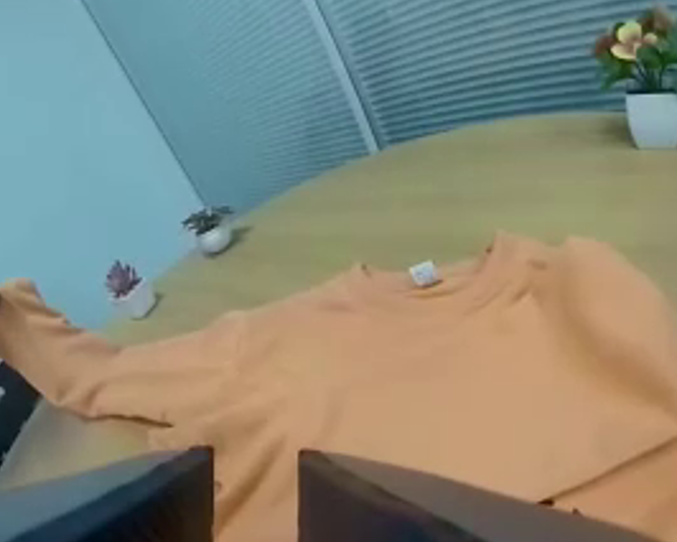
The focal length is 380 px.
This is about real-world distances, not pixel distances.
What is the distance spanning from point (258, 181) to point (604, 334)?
1391 millimetres

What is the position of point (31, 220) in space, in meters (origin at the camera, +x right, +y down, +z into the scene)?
(-1.331, -0.225, 1.343)

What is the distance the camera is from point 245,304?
45.3cm

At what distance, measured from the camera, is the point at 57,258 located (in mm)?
1449

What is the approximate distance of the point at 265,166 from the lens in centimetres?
137.9

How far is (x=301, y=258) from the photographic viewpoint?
19.69 inches

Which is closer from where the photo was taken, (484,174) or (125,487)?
(125,487)

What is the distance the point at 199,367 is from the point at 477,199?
0.37 meters

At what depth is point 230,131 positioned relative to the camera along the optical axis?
4.433ft

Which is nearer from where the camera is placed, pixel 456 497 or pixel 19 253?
pixel 456 497

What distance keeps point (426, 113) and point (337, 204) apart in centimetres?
49.0

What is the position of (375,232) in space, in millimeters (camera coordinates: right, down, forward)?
(46, -47, 483)

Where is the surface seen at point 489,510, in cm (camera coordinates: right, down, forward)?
(3.4, 5.1, 7.5)

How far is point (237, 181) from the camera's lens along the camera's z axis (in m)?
1.54

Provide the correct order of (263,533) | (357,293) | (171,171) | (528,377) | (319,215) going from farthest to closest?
(171,171)
(319,215)
(357,293)
(528,377)
(263,533)

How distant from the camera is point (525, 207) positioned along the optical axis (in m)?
0.41

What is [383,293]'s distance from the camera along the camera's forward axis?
1.185ft

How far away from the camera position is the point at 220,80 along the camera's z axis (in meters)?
1.19

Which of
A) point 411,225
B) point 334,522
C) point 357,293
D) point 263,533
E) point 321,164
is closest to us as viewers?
point 334,522

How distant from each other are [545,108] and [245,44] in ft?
2.75

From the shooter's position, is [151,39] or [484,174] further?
[151,39]

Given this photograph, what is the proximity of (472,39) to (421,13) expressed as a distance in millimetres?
124

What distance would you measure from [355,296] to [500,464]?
0.655ft
